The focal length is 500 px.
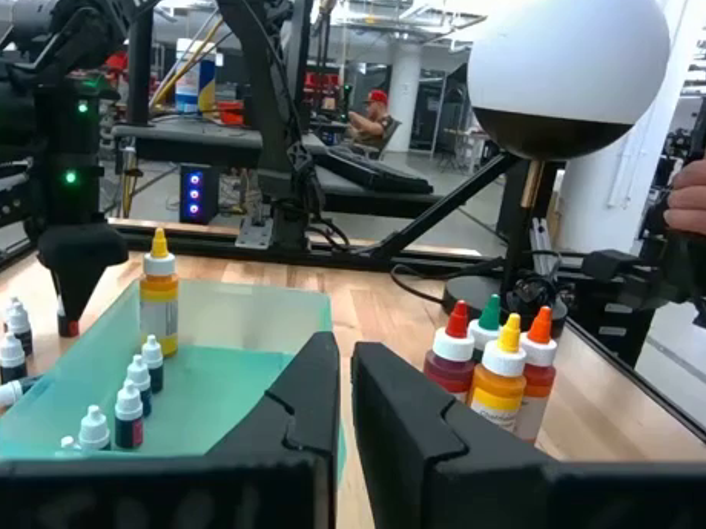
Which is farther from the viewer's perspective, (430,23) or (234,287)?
(430,23)

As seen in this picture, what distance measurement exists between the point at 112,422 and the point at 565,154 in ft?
2.109

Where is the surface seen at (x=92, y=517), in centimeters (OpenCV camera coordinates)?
(-1.9, 1.8, 3.4)

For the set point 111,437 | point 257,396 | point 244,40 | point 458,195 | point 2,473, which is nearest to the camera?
point 2,473

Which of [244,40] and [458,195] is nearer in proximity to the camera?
[244,40]

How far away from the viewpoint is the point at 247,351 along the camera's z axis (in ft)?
1.763

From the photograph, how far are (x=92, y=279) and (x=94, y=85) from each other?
179mm

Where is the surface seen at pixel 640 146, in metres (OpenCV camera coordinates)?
(2.199, -0.909, 4.040)

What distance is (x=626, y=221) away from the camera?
4216mm

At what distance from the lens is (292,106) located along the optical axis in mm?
688

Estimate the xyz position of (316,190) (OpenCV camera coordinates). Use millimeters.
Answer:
(-62, -121, 822)

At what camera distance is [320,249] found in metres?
0.930

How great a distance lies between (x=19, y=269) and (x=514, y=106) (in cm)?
71.6

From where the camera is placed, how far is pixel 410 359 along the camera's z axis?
0.608 meters

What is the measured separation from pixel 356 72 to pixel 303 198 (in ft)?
12.996

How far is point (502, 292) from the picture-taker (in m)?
0.751

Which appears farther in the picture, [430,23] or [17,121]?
[430,23]

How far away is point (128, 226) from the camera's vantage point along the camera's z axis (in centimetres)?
90.1

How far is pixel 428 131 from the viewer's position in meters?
4.676

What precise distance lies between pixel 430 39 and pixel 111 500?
16.044ft

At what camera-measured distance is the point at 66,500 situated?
3.3 cm

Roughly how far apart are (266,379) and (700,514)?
475mm

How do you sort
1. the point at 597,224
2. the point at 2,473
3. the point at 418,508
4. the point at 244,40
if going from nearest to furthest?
the point at 2,473, the point at 418,508, the point at 244,40, the point at 597,224
